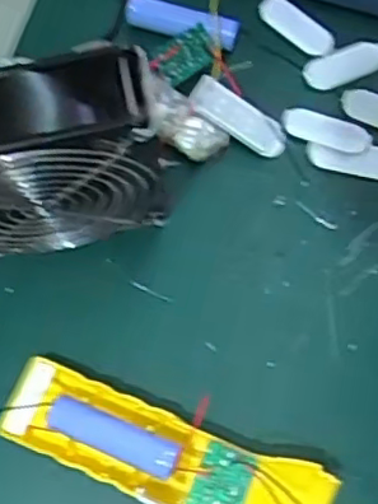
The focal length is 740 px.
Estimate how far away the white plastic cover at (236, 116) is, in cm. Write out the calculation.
Edges: (194, 87), (284, 150)
Real size ≈ 6.4 cm
Size in the image = sqrt((284 - 194)^2 + (150 - 87)^2) = 110 px
Depth = focal length * real size / size in the image = 740 * 6.4 / 110 = 43.1 cm
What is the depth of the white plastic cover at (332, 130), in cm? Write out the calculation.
Edges: (281, 117), (371, 145)
Real size ≈ 5.5 cm
Size in the image = sqrt((371 - 281)^2 + (145 - 117)^2) = 94 px
Depth = focal length * real size / size in the image = 740 * 5.5 / 94 = 43.3 cm
